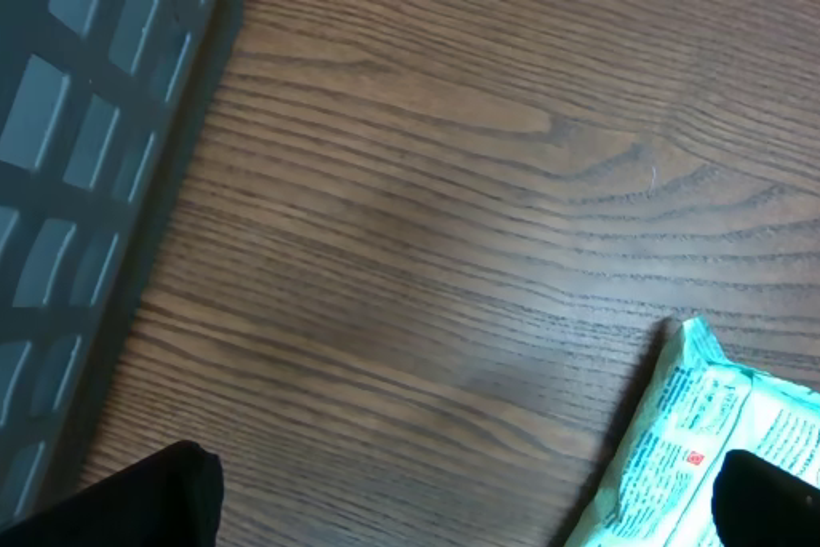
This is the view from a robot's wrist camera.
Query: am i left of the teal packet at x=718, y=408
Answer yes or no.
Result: yes
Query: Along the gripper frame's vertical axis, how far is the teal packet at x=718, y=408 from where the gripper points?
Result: down: 4.6 cm
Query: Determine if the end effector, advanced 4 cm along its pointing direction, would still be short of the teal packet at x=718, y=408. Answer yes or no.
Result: yes
